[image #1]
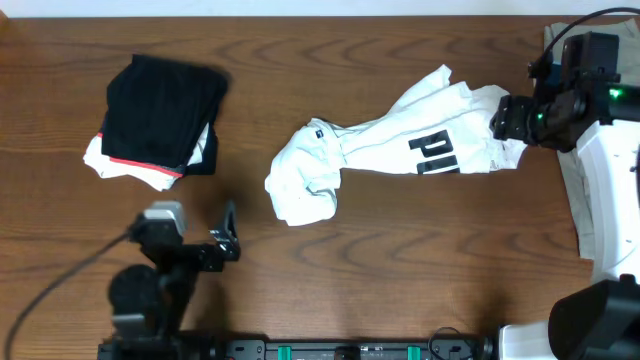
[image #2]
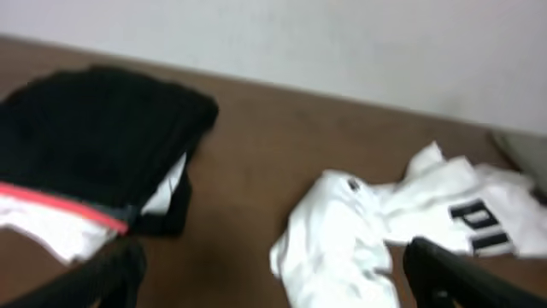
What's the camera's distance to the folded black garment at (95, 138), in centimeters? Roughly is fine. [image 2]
29 cm.
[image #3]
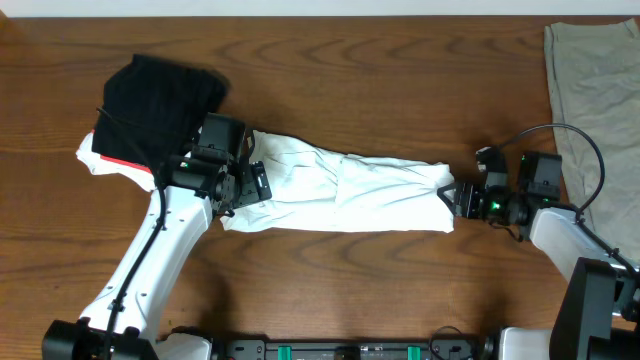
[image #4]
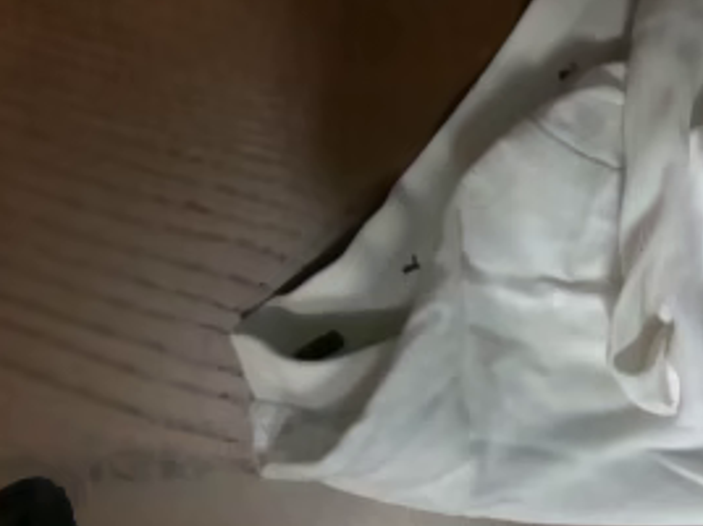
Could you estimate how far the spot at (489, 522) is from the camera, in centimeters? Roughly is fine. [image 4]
21 cm.
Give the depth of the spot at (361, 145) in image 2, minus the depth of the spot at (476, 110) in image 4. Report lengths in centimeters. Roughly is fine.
37 cm.
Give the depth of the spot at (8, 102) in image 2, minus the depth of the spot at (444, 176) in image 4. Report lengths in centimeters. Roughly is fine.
9 cm.
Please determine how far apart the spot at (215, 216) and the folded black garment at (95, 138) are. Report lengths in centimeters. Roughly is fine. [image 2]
17 cm.
